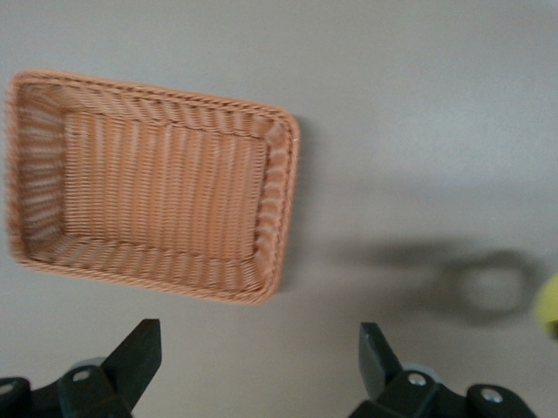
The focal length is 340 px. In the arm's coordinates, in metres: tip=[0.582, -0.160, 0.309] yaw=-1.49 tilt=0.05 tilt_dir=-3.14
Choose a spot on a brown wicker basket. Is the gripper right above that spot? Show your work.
Brown wicker basket: at (144, 186)
Where the gripper would land: (274, 236)
Gap right in the picture: about -0.179 m
Gap up in the picture: about 0.061 m
Picture right, in the arm's axes = (cos(yaw), sin(yaw)) = (cos(-1.49), sin(-1.49)) = (0.081, -0.997)
Picture up, in the arm's axes = (-sin(yaw), cos(yaw)) = (0.997, 0.081)
Move = gap right * picture right + gap up * picture up = -0.179 * (0.081, -0.997) + 0.061 * (0.997, 0.081) = (0.046, 0.183) m
Target = tip + move = (0.582, -0.160) + (0.046, 0.183) = (0.628, 0.023) m
Distance to move = sqrt(0.046^2 + 0.183^2) = 0.189 m
Lined up (within 0.02 m)? 0.189 >= 0.02, so no
